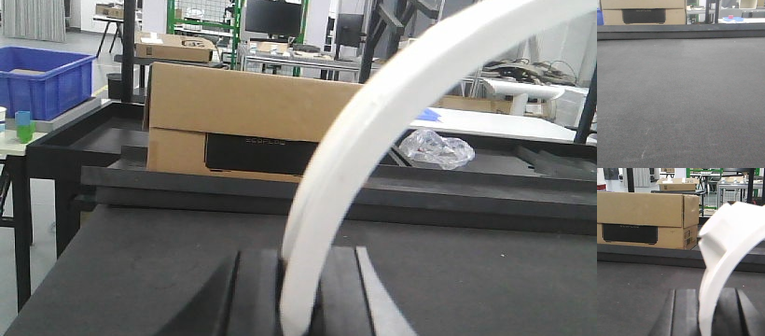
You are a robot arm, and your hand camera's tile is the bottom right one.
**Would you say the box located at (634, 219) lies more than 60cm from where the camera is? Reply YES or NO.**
YES.

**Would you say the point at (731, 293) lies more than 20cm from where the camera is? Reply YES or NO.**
NO.

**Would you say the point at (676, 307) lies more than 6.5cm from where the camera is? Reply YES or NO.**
YES.

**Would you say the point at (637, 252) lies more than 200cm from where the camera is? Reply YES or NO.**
NO.

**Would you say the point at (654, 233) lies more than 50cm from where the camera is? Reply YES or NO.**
YES.

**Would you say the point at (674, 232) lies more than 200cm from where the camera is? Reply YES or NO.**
NO.

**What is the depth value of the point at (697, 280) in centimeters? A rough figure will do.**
In camera coordinates, the point at (697, 280) has a depth of 92cm.

